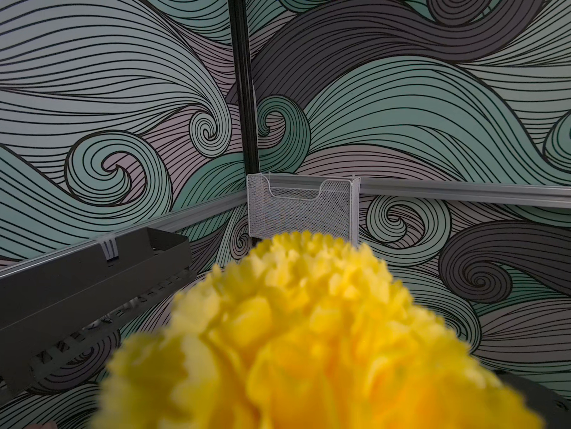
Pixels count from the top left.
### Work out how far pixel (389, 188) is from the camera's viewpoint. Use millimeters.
approx. 498 mm

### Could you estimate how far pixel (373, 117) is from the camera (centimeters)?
approx. 50.1 cm

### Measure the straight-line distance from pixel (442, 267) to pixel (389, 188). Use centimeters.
approx. 20.3 cm

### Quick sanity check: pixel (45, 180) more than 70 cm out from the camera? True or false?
false

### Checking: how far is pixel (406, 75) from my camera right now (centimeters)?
approx. 45.4 cm

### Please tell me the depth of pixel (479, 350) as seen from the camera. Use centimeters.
approx. 52.6 cm

